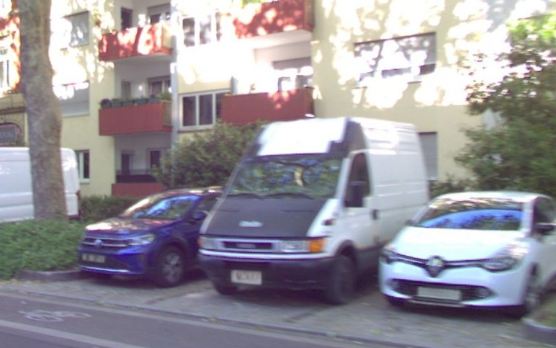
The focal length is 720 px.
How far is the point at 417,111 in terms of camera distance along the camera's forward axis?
70.2 feet

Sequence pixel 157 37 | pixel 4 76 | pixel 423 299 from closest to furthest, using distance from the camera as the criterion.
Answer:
1. pixel 423 299
2. pixel 157 37
3. pixel 4 76

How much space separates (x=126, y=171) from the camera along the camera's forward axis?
2688 centimetres

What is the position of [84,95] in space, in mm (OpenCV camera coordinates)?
(-7726, -3074, 28067)

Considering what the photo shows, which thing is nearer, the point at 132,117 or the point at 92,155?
the point at 132,117

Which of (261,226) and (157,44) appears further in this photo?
(157,44)

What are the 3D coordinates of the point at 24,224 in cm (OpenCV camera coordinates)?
(-480, 94, 1305)

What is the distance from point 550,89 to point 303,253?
12656mm

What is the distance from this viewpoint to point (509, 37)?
17730mm

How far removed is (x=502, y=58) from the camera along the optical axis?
17416mm

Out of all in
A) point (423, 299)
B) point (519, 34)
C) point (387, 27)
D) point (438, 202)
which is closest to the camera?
point (423, 299)

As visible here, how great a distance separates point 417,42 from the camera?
2157cm

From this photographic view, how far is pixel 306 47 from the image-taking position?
2447 centimetres

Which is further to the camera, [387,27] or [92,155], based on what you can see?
[92,155]

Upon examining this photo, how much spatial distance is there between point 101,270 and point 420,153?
5.88 metres

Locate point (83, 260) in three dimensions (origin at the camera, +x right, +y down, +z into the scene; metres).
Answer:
(-3.11, 1.36, 11.20)

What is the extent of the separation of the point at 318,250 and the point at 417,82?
12953mm

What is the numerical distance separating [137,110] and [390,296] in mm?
17566

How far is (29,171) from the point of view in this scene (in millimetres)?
16017

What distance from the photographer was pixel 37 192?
13487 mm

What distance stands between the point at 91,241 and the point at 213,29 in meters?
15.2

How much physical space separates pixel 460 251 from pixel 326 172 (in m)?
3.16

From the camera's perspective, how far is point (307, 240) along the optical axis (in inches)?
365
